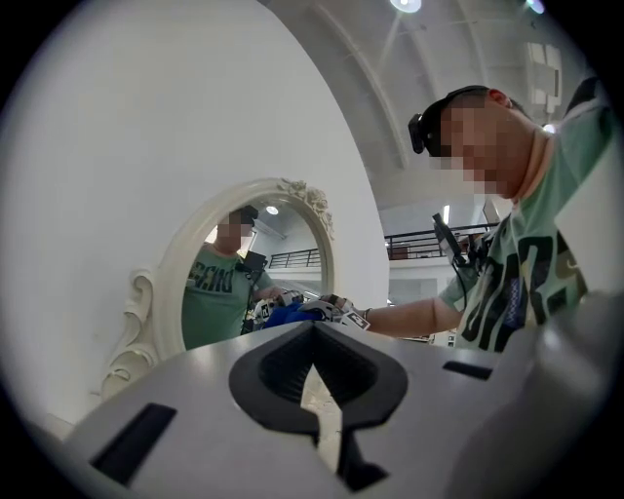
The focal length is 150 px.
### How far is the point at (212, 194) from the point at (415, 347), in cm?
It comes to 37.7 centimeters.

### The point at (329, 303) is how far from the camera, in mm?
About 379 millimeters from the camera.

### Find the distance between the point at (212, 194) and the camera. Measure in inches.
10.4 inches.

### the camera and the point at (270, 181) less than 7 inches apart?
No.

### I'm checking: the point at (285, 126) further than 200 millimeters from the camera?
Yes.

